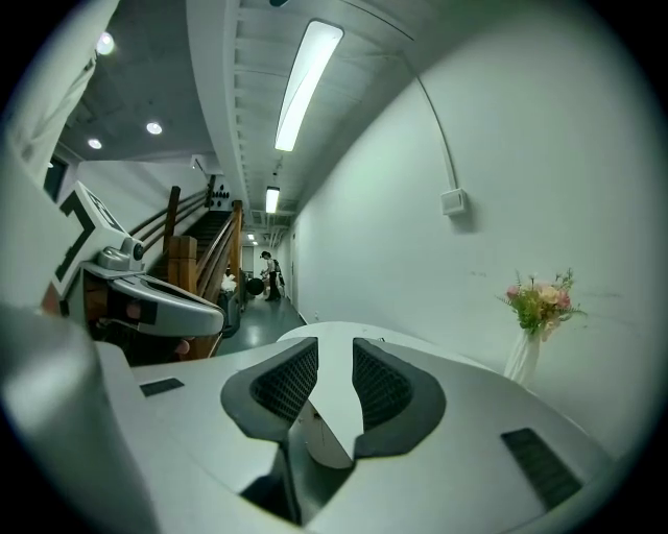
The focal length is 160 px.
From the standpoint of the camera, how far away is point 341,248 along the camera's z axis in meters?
1.452

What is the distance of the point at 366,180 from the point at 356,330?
99.8 cm

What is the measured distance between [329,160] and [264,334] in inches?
109.77

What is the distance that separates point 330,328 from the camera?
85.1 centimetres

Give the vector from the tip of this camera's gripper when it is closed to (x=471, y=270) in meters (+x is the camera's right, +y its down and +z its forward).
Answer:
(0.498, -0.030, 0.360)

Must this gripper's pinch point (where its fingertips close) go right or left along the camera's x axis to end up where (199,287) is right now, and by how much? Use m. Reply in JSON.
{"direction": "left", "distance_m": 1.276}

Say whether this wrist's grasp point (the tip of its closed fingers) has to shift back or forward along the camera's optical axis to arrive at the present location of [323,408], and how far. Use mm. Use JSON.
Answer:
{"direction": "forward", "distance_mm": 207}

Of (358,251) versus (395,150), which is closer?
(395,150)

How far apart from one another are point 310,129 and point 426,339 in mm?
2206

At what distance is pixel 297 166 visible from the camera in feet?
7.380

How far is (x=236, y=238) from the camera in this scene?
9.329 feet

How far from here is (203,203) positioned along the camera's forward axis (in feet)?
13.325

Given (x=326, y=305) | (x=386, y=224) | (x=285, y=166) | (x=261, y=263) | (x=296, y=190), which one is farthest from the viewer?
(x=261, y=263)

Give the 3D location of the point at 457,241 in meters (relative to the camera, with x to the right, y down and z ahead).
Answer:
(0.469, -0.088, 0.513)

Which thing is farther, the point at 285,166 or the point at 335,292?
the point at 285,166

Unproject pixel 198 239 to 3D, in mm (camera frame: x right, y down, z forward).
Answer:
(-3468, -636, 3243)

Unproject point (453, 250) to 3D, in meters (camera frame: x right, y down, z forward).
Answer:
(0.462, -0.053, 0.531)

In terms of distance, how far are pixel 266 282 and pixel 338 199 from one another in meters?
3.521

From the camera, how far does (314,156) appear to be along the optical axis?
6.648 ft

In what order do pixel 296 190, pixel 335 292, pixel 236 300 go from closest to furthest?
pixel 335 292 → pixel 236 300 → pixel 296 190

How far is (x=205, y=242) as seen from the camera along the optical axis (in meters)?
3.255

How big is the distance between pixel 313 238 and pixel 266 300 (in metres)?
2.998

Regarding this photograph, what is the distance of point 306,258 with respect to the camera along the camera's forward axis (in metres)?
2.648

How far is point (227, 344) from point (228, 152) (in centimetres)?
264.7

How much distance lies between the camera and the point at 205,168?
362.1 cm

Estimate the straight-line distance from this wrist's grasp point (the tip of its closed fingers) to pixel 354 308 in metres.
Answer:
1.179

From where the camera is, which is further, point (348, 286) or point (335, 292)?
point (335, 292)
